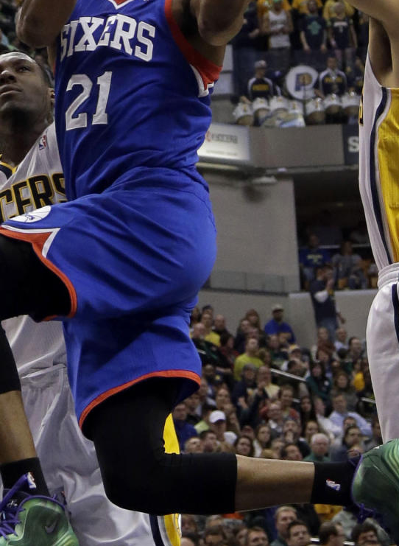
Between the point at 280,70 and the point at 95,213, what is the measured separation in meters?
20.3

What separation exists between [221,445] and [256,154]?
12024 mm

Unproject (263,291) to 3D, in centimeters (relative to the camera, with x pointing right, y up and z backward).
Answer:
(109, -31, -2394)

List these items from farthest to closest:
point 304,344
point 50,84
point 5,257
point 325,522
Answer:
point 304,344 > point 325,522 > point 50,84 > point 5,257

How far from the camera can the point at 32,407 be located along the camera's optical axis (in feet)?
16.9

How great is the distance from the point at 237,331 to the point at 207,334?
8.94ft

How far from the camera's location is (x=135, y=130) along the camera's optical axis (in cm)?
428

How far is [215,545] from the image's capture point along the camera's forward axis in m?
10.8

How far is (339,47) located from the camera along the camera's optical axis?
963 inches

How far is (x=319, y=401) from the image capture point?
17.1 metres

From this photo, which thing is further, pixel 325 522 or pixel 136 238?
pixel 325 522

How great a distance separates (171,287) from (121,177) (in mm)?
377

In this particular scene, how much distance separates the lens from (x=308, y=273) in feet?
82.3

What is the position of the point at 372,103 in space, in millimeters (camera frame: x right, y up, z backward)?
(605, 592, -4851)

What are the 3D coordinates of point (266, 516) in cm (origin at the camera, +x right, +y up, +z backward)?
(62, -224, -1303)

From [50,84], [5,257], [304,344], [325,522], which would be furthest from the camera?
[304,344]

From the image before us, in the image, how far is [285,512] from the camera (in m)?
11.5

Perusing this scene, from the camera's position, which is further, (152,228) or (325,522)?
(325,522)

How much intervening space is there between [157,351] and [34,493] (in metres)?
0.57

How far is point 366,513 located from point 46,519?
92 cm

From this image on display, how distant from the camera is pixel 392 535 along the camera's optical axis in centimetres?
405

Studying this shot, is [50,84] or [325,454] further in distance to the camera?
[325,454]

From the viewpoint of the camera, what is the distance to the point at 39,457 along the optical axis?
4.83 m
